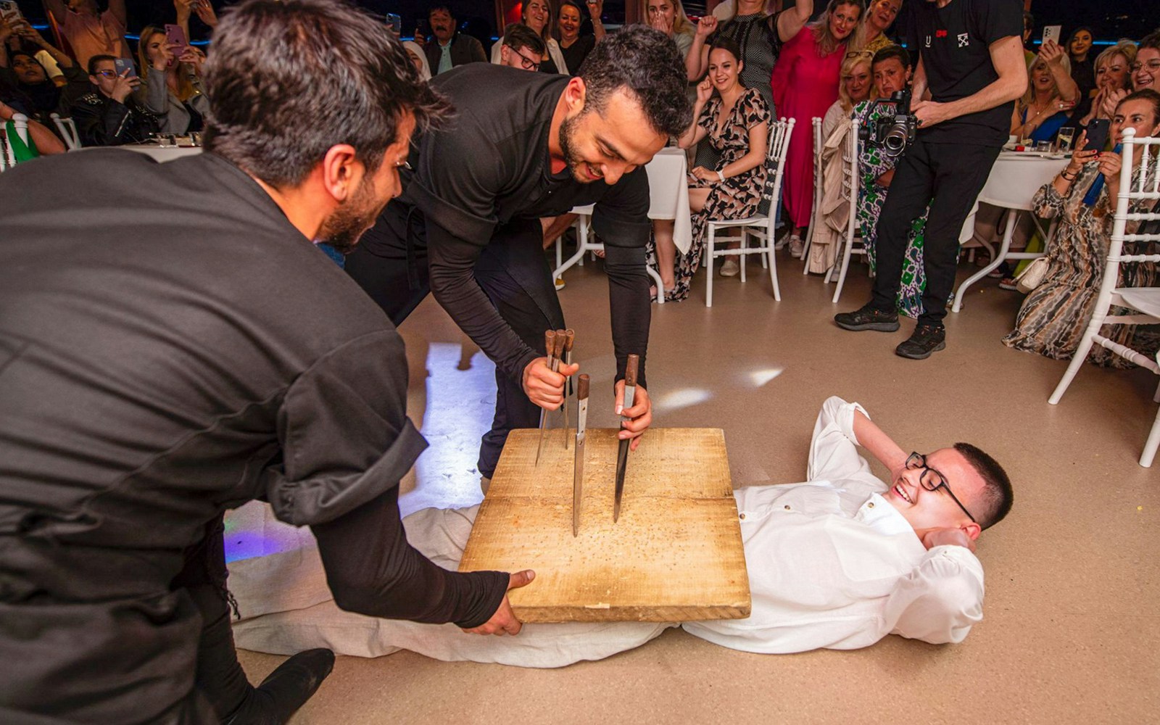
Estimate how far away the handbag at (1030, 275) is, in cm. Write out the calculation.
Opposite edges: (1048, 257), (1019, 291)
True size ≈ 19.0 cm
Size in pixels = √((1048 - 1019)² + (291 - 257)²) = 45 px
Focal length ≈ 670 px
Distance from the camera = focal length · true size / size in pixels = 670 · 19.0 / 45 = 282.9 cm
